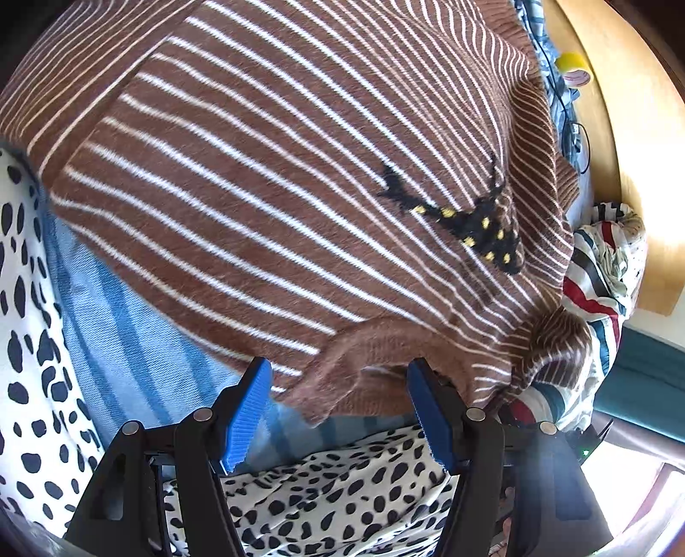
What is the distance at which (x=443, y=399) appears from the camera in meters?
0.083

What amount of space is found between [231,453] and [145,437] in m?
0.032

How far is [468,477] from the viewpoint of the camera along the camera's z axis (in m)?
0.049

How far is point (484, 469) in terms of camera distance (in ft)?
0.162

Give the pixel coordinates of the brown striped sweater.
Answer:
(300, 180)

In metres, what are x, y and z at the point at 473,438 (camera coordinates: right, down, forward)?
(0.040, 0.044, 0.063)

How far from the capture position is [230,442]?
2.60 inches

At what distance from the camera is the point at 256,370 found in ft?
0.340

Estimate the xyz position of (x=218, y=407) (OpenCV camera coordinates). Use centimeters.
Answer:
(-4.2, 4.0, 7.9)

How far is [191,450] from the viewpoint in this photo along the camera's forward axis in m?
0.056

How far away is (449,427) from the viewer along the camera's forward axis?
0.070 meters

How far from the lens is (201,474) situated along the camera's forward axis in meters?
0.049
